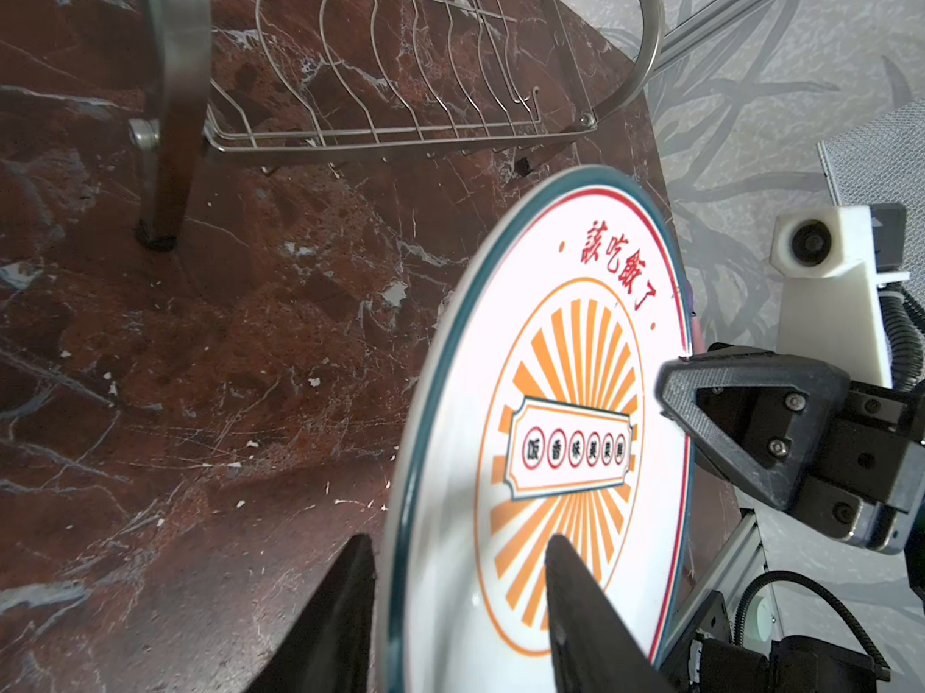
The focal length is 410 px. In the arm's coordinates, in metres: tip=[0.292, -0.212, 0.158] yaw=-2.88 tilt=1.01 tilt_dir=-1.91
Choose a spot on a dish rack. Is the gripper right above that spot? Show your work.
Dish rack: at (409, 95)
Where the gripper would land: (462, 563)
Error right in the image ~ 0.072 m (measured parallel to the ground, though from here the point appears left of the landing spot)
Error up in the image ~ 0.280 m
Image right, in the arm's axes = (cos(yaw), sin(yaw)) = (cos(-2.88), sin(-2.88)) = (-0.966, -0.259)
Image up, in the arm's axes = (-sin(yaw), cos(yaw)) = (0.259, -0.966)
Move = error right * image right + error up * image up = 0.072 * (-0.966, -0.259) + 0.280 * (0.259, -0.966) = (0.003, -0.289) m
Target = tip + move = (0.292, -0.212) + (0.003, -0.289) = (0.295, -0.501) m
Length of the move = sqrt(0.003**2 + (-0.289)**2) = 0.289 m
Lined up (within 0.02 m)? 0.289 >= 0.02, so no
